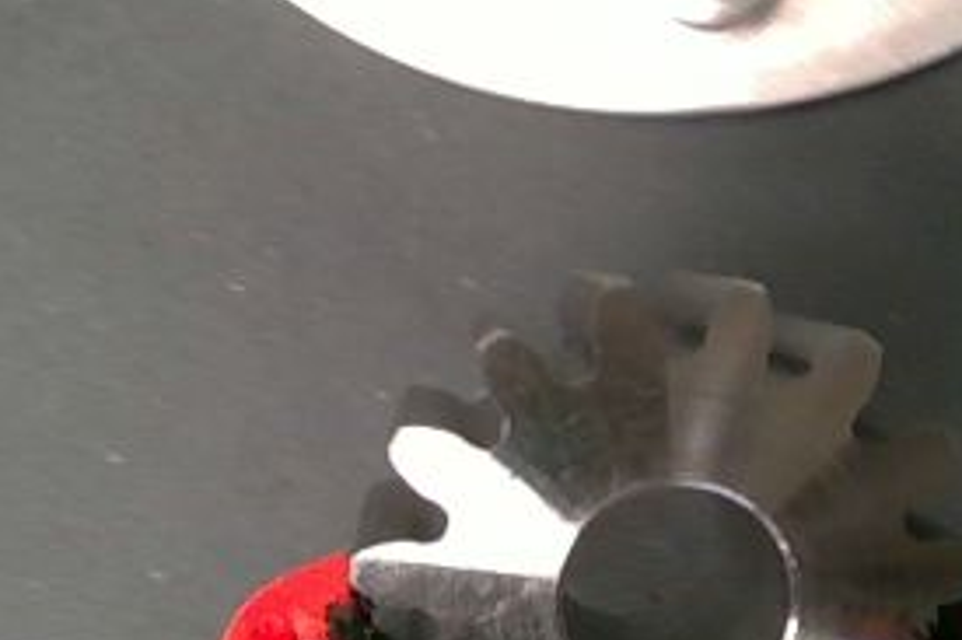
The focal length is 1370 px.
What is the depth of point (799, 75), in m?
0.136
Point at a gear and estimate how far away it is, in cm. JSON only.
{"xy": [648, 564], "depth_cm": 8.8}
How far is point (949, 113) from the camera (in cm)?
13.9
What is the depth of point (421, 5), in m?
0.140
